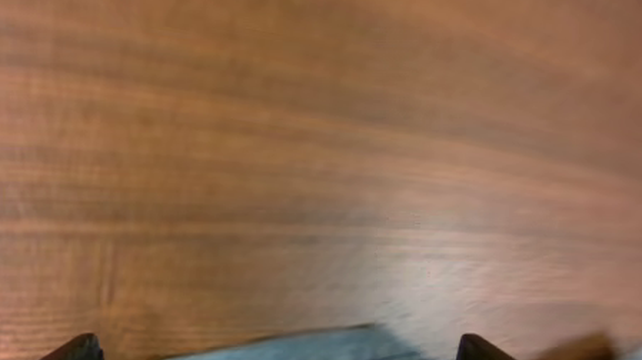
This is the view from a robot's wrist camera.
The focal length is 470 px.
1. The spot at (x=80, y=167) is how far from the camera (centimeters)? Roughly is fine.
13 cm.
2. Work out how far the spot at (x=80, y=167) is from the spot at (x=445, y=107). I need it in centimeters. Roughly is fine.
15 cm.
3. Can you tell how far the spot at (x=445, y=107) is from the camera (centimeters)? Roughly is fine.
21 cm.
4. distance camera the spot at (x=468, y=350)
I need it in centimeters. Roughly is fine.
9 cm.
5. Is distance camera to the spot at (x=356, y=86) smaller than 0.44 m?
Yes.
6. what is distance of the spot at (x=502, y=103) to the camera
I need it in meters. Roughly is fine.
0.23 m.
